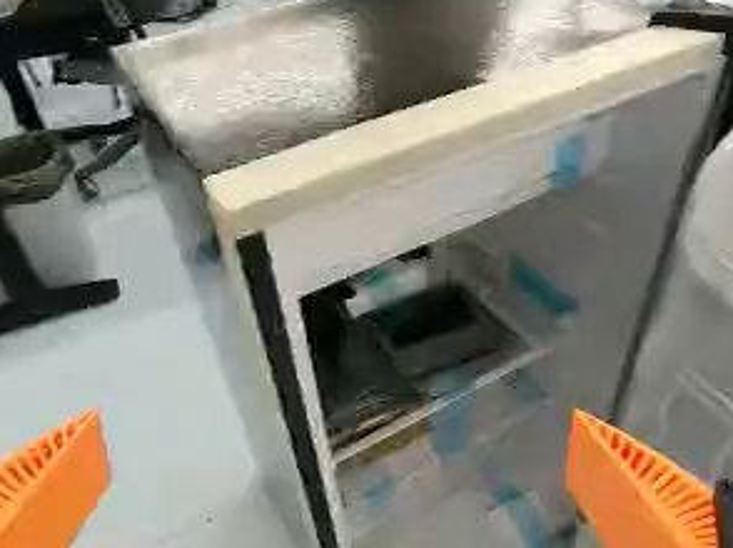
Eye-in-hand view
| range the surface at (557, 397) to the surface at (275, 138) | 615 mm. |
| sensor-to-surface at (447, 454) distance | 851 mm. |
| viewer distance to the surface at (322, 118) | 437 mm. |
